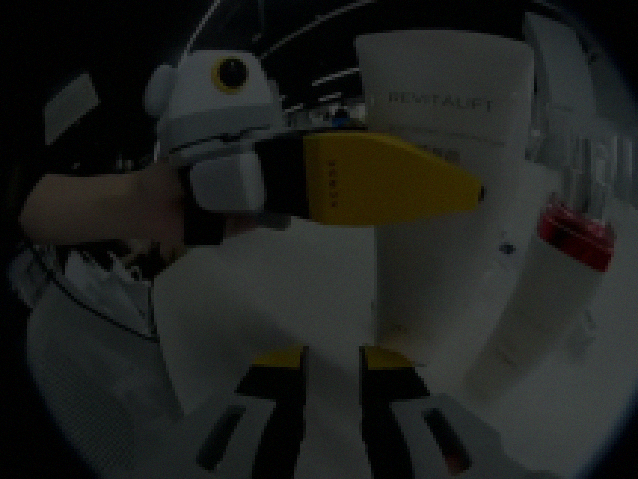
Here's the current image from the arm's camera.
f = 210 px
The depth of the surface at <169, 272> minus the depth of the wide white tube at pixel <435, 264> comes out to 0.27 m.
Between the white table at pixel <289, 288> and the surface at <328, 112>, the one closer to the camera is the white table at pixel <289, 288>.
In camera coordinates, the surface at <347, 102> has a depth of 4.38 m.
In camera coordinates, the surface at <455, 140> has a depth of 0.04 m.
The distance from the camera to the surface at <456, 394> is 0.10 m.
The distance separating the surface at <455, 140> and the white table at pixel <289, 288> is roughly 0.23 m.
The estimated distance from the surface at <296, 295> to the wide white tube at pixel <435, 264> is 0.18 m.
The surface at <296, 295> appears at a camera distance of 0.23 m.
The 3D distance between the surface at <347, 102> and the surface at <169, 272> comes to 5.55 m.
